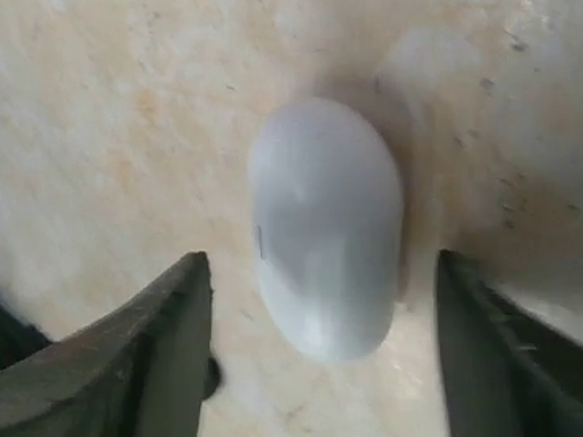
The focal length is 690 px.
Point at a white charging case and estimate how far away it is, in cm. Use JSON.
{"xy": [324, 223], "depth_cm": 13.4}
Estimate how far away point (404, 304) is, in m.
0.170
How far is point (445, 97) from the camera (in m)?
0.132
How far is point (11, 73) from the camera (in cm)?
30.1
